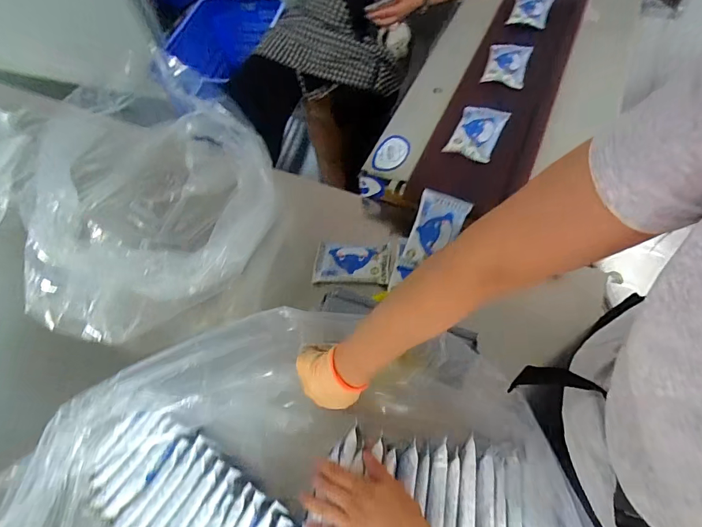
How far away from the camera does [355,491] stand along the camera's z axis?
0.46 metres

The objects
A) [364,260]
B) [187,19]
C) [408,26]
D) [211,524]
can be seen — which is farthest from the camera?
[187,19]

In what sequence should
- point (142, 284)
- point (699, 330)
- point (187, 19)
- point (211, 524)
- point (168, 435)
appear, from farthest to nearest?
point (187, 19), point (142, 284), point (168, 435), point (211, 524), point (699, 330)

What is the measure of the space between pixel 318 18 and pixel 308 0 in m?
0.07

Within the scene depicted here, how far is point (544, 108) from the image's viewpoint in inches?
31.69

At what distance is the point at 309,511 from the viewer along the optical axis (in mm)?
475

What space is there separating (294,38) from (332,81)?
0.17 m

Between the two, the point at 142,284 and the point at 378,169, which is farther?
the point at 378,169

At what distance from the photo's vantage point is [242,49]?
2.42 metres

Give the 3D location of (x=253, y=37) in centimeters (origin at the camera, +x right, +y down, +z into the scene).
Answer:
(-57.6, -133.6, 233.1)

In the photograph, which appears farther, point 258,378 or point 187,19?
point 187,19

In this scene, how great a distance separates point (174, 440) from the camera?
53.1cm

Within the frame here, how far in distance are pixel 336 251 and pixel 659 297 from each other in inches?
22.05

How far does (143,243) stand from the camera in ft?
2.58

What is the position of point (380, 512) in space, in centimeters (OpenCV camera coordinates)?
(3.2, 26.8, 42.5)

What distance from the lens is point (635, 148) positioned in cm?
21.6

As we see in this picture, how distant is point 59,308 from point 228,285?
0.29m

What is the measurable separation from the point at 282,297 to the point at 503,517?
0.68 meters

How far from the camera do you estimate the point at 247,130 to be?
761 mm

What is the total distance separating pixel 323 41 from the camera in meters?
1.19

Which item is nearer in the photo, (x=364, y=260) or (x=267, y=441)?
(x=267, y=441)

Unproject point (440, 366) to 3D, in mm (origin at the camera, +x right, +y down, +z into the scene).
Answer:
(115, 131, 504)

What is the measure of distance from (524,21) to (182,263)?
0.97m
